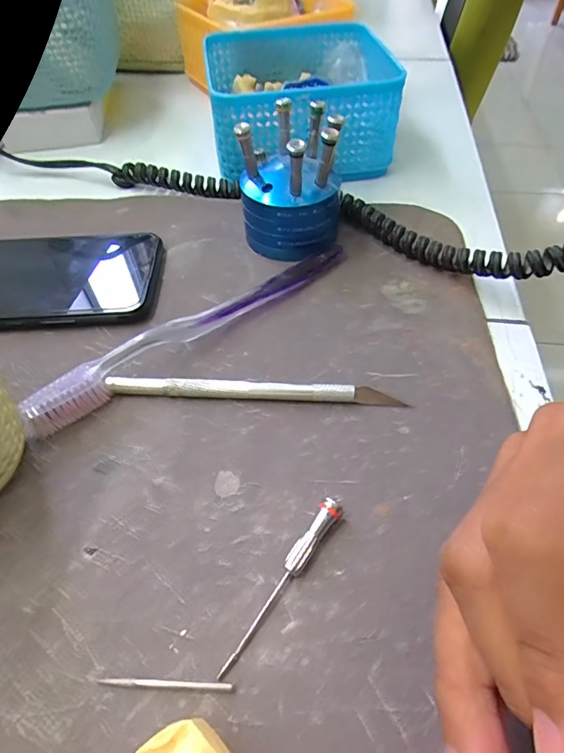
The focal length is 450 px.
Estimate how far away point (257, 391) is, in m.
0.204
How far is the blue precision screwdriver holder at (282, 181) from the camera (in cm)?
26.3
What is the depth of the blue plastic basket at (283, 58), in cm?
34.5
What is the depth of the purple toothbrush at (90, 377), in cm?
23.1
